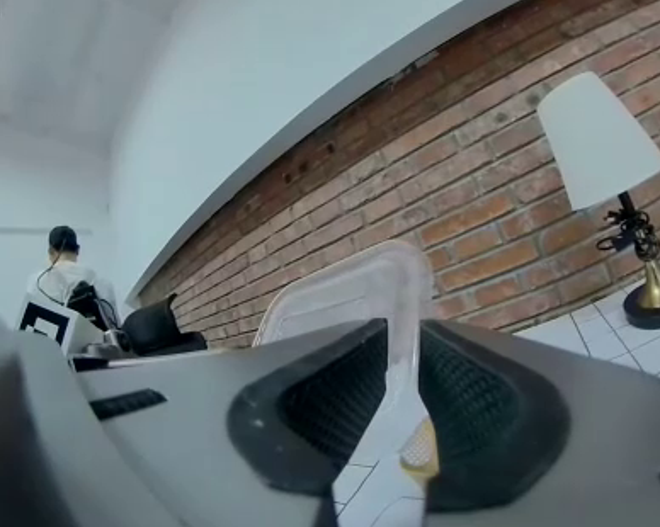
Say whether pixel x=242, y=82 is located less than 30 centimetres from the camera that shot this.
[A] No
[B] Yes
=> A
